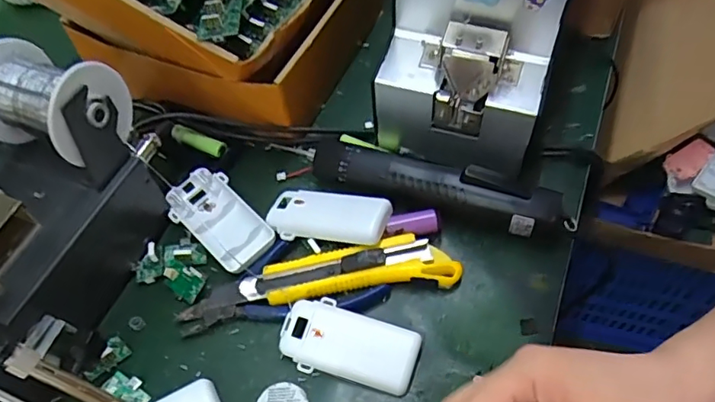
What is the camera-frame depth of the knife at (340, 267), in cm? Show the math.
Edges: (238, 290), (463, 267)
Real size across the view ≈ 16.7 cm
Size in the image = sqrt((463 - 238)^2 + (290 - 267)^2) = 226 px
Focal length ≈ 530 px
Depth = focal length * real size / size in the image = 530 * 16.7 / 226 = 39.2 cm
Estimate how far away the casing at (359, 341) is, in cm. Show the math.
Edges: (282, 325), (416, 366)
Real size across the view ≈ 9.6 cm
Size in the image = sqrt((416 - 282)^2 + (366 - 325)^2) = 140 px
Depth = focal length * real size / size in the image = 530 * 9.6 / 140 = 36.3 cm
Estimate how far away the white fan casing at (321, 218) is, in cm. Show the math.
Edges: (267, 213), (389, 220)
Real size across the view ≈ 9.3 cm
Size in the image = sqrt((389 - 267)^2 + (220 - 213)^2) = 122 px
Depth = focal length * real size / size in the image = 530 * 9.3 / 122 = 40.4 cm
